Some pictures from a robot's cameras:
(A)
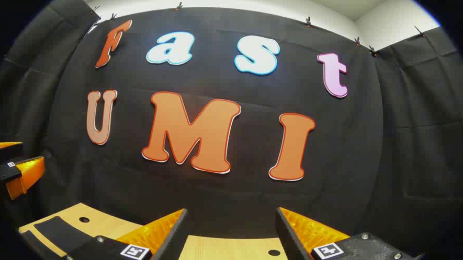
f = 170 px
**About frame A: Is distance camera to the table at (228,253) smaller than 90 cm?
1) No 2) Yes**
2

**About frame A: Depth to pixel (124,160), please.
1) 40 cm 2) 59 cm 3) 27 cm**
2

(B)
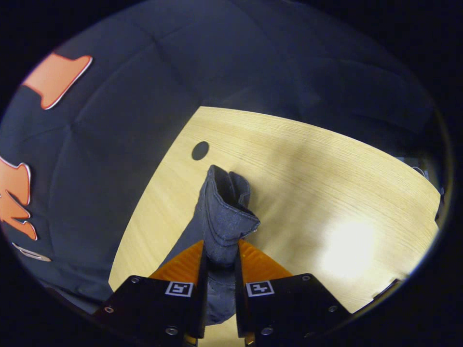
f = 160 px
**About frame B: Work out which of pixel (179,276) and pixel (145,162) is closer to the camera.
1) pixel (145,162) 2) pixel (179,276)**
2

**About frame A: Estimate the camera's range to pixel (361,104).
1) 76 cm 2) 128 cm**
1

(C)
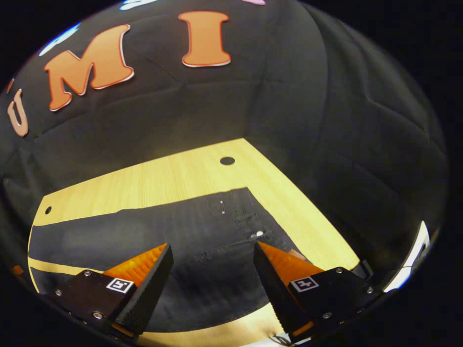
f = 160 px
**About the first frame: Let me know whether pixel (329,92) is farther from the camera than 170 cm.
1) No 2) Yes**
1

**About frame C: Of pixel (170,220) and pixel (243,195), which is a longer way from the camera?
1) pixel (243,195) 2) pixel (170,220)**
1

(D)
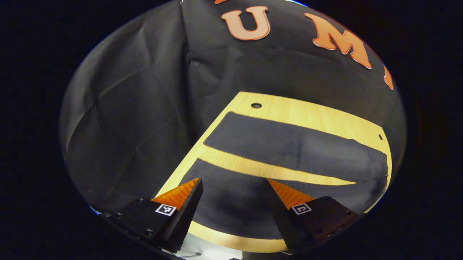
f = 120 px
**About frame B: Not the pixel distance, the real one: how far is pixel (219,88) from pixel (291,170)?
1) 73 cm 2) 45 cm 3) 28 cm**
2

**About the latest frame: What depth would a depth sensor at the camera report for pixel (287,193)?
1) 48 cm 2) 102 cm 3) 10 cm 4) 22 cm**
3

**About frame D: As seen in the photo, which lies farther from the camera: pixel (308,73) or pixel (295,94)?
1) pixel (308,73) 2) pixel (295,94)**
2

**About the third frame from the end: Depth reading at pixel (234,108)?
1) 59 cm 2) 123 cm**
1

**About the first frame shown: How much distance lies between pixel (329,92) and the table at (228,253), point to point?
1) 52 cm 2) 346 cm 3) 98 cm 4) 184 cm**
3

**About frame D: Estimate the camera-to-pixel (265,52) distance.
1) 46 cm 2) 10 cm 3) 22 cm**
1

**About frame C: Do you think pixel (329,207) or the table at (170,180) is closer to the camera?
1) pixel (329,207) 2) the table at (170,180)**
2

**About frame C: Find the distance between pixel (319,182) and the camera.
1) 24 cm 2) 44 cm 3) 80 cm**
3

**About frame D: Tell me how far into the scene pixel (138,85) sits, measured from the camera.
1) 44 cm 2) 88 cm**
1

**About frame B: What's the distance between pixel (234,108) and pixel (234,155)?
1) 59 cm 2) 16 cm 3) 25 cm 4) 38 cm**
4

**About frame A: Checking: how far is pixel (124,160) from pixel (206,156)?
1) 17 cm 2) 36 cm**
2

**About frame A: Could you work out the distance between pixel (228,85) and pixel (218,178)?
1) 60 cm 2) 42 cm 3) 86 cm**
2

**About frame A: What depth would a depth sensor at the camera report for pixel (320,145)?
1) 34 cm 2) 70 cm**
2

